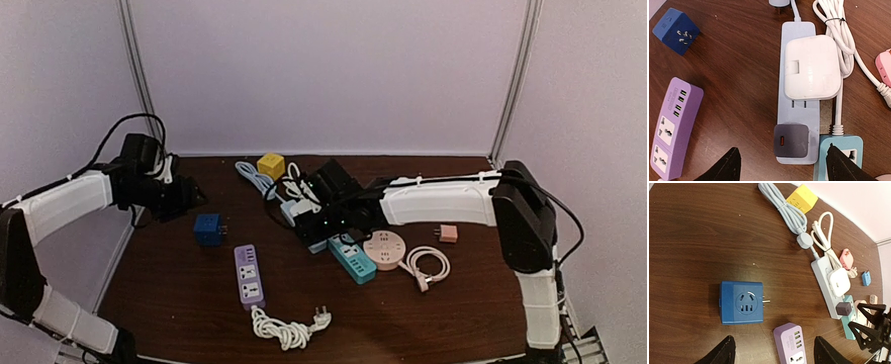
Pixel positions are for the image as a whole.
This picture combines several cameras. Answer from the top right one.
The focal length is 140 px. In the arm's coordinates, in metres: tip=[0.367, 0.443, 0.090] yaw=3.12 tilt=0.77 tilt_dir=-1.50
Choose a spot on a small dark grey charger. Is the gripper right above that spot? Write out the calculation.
Small dark grey charger: at (792, 140)
Going straight down, the gripper lands at: (785, 152)
Gap right in the picture ≈ 0.006 m
Gap up in the picture ≈ 0.011 m
Picture right, in the arm's axes = (cos(yaw), sin(yaw)) = (cos(3.12), sin(3.12)) = (-1.000, 0.022)
Picture up, in the arm's axes = (-sin(yaw), cos(yaw)) = (-0.022, -1.000)
Move = gap right × picture right + gap up × picture up = 0.006 × (-1.000, 0.022) + 0.011 × (-0.022, -1.000) = (-0.006, -0.011) m
New position = tip + move = (0.367, 0.443) + (-0.006, -0.011) = (0.361, 0.432) m
Length of the move = √((-0.006)² + (-0.011)²) = 0.013 m
Lined up (within 0.02 m)? 0.013 < 0.02, so yes
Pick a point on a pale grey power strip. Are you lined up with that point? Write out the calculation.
Pale grey power strip: at (798, 110)
Going straight down, the gripper lands at: (785, 152)
Gap right in the picture ≈ 0.012 m
Gap up in the picture ≈ 0.040 m
Picture right, in the arm's axes = (cos(yaw), sin(yaw)) = (cos(3.12), sin(3.12)) = (-1.000, 0.022)
Picture up, in the arm's axes = (-sin(yaw), cos(yaw)) = (-0.022, -1.000)
Move = gap right × picture right + gap up × picture up = 0.012 × (-1.000, 0.022) + 0.040 × (-0.022, -1.000) = (-0.013, -0.040) m
New position = tip + move = (0.367, 0.443) + (-0.013, -0.040) = (0.354, 0.403) m
Length of the move = √((-0.013)² + (-0.040)²) = 0.042 m
Lined up (within 0.02 m)? 0.042 ≥ 0.02, so no
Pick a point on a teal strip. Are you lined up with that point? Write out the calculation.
Teal strip: at (841, 141)
Going straight down, the gripper lands at: (785, 152)
Gap right in the picture ≈ 0.057 m
Gap up in the picture ≈ 0.003 m
Picture right, in the arm's axes = (cos(yaw), sin(yaw)) = (cos(3.12), sin(3.12)) = (-1.000, 0.022)
Picture up, in the arm's axes = (-sin(yaw), cos(yaw)) = (-0.022, -1.000)
Move = gap right × picture right + gap up × picture up = 0.057 × (-1.000, 0.022) + 0.003 × (-0.022, -1.000) = (-0.057, -0.002) m
New position = tip + move = (0.367, 0.443) + (-0.057, -0.002) = (0.310, 0.441) m
Length of the move = √((-0.057)² + (-0.002)²) = 0.057 m
Lined up (within 0.02 m)? 0.057 ≥ 0.02, so no
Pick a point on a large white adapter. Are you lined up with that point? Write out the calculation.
Large white adapter: at (812, 68)
Going straight down, the gripper lands at: (785, 152)
Gap right in the picture ≈ 0.026 m
Gap up in the picture ≈ 0.076 m
Picture right, in the arm's axes = (cos(yaw), sin(yaw)) = (cos(3.12), sin(3.12)) = (-1.000, 0.022)
Picture up, in the arm's axes = (-sin(yaw), cos(yaw)) = (-0.022, -1.000)
Move = gap right × picture right + gap up × picture up = 0.026 × (-1.000, 0.022) + 0.076 × (-0.022, -1.000) = (-0.028, -0.075) m
New position = tip + move = (0.367, 0.443) + (-0.028, -0.075) = (0.339, 0.368) m
Length of the move = √((-0.028)² + (-0.075)²) = 0.080 m
Lined up (within 0.02 m)? 0.080 ≥ 0.02, so no
